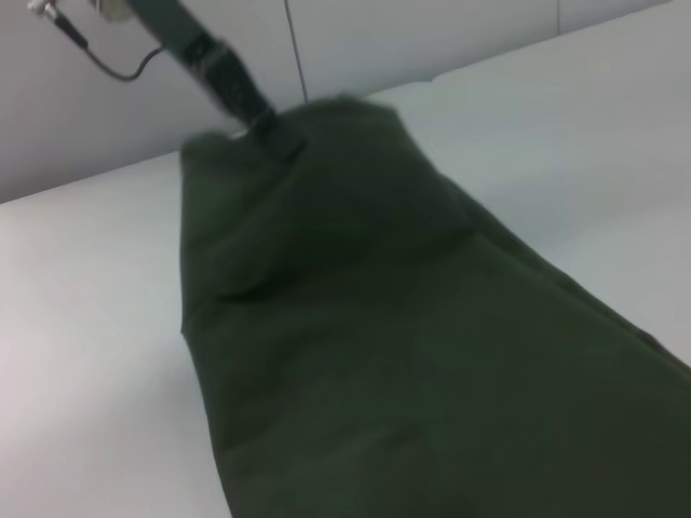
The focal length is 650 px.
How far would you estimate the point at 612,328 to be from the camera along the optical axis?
0.361m

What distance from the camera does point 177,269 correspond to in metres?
0.524

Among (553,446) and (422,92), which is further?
(422,92)

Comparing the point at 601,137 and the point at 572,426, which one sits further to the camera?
the point at 601,137

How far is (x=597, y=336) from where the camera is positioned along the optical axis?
35.8 cm

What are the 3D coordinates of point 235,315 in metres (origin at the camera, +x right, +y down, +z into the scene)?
(-0.075, 0.036, 0.425)

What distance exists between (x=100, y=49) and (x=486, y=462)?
24.11 inches

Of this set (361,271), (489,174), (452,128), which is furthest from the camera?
(452,128)

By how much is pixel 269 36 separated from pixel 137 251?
333 mm

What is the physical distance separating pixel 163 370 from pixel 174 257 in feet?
0.487

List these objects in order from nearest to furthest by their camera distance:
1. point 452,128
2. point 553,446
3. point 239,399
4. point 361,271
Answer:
point 553,446 < point 239,399 < point 361,271 < point 452,128

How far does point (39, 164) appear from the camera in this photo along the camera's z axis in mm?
742

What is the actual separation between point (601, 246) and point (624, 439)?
17.8cm

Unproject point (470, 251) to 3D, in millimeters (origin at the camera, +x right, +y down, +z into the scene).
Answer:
(79, -6, 438)

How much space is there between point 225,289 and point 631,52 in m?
0.615

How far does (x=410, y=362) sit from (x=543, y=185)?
242 mm

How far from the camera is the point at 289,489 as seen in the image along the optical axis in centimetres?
30.7

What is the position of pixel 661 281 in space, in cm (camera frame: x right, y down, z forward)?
(18.8, 1.2, 40.0)

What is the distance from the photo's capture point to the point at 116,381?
16.22 inches

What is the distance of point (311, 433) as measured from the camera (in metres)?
0.335

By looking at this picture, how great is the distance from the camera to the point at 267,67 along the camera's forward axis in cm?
77.6

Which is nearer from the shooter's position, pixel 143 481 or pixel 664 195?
pixel 143 481

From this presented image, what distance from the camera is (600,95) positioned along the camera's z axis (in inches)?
27.11
